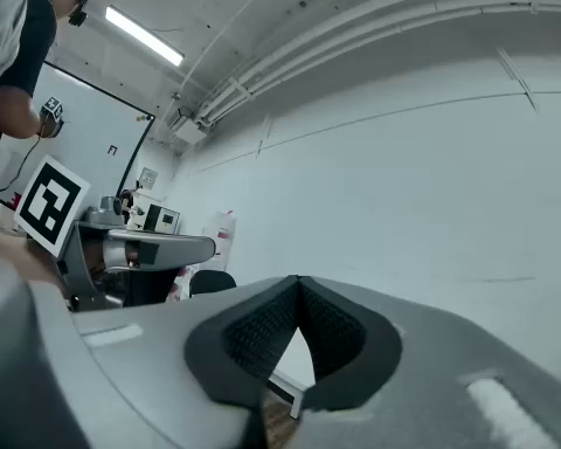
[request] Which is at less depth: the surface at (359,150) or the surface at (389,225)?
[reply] surface at (389,225)
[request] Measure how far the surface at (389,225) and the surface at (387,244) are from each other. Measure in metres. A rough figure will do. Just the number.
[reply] 0.1
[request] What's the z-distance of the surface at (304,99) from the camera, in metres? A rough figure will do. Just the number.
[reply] 1.6
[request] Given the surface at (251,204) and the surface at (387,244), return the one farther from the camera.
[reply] surface at (251,204)
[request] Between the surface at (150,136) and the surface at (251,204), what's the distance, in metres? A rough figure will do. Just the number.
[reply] 4.3
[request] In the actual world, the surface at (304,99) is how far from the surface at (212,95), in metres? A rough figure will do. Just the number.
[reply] 1.6
